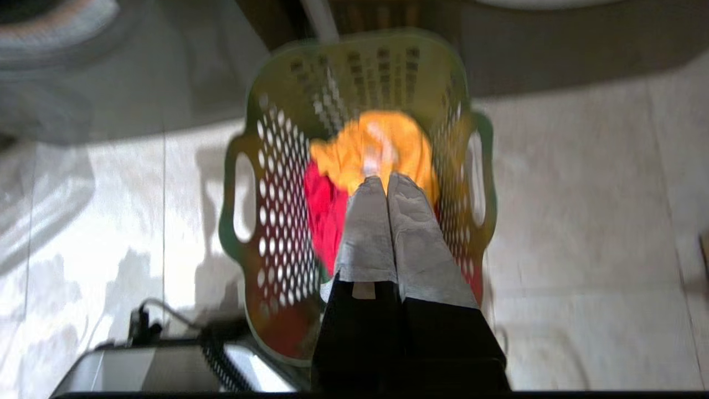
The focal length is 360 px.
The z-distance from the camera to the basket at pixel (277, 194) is 50.9 cm.
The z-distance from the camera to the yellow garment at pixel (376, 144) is 60.7 cm.
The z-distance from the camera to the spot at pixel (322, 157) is 57.7 cm.
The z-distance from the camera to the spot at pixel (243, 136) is 42.2 cm.
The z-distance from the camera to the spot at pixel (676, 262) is 63.8 cm.
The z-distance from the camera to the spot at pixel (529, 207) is 68.6 cm.
